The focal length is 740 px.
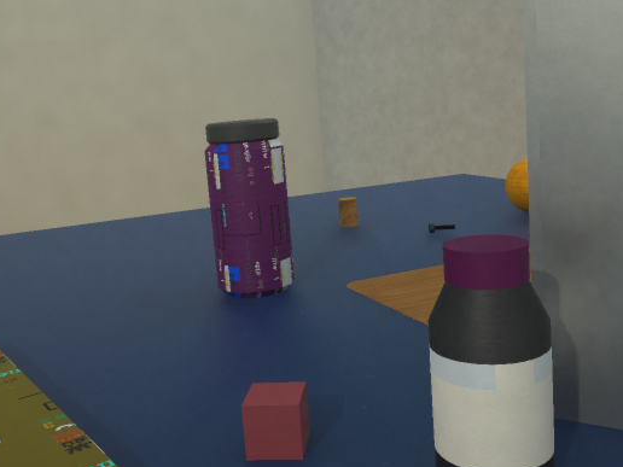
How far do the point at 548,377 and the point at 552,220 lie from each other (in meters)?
0.077

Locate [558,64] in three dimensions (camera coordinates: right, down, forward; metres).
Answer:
(0.100, -0.068, 0.299)

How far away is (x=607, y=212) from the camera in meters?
0.300

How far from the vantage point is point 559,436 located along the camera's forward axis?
0.315 m

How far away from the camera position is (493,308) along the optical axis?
0.832 ft

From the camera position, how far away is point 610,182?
0.298 m

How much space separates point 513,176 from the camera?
0.802 m

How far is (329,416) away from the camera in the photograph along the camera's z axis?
0.349 m

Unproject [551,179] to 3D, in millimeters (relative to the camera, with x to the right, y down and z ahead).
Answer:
(100, -23, 310)

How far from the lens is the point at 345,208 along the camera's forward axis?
0.812 m

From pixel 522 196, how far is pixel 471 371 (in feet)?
1.879

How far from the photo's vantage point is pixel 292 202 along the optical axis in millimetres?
1034

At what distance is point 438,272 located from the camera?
593 mm

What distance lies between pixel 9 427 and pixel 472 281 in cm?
21.7

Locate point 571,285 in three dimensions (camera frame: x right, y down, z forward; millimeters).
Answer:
(109, 22, 314)

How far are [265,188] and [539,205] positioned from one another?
0.262 m
